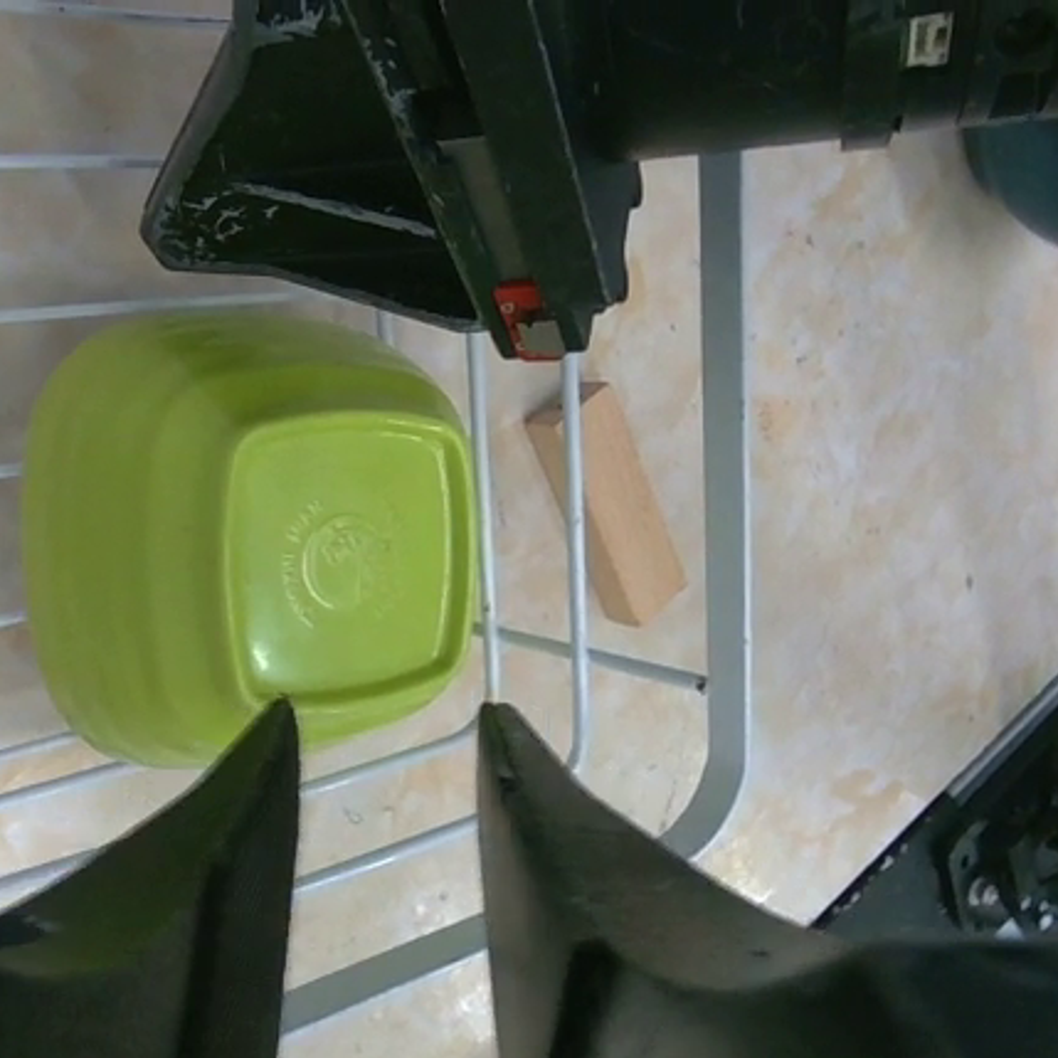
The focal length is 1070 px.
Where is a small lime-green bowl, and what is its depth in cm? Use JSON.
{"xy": [252, 561], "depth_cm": 19.9}
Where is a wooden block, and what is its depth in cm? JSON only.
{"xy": [637, 568], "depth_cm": 33.5}
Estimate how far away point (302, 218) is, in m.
0.19
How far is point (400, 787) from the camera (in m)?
0.32
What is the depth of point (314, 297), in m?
0.28
